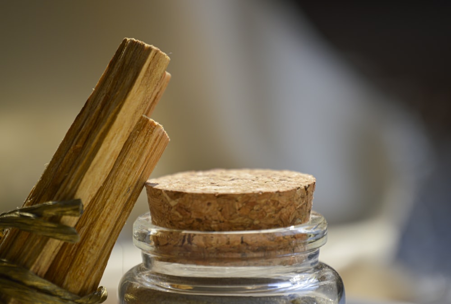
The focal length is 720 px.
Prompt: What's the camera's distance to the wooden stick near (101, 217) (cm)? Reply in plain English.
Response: The depth of the wooden stick near (101, 217) is 17 centimeters.

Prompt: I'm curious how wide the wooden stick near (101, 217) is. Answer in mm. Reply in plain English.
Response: The wooden stick near (101, 217) is approximately 9 millimeters in width.

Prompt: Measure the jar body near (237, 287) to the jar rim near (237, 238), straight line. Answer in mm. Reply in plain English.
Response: The distance from the jar body near (237, 287) to the jar rim near (237, 238) is 11 millimeters.

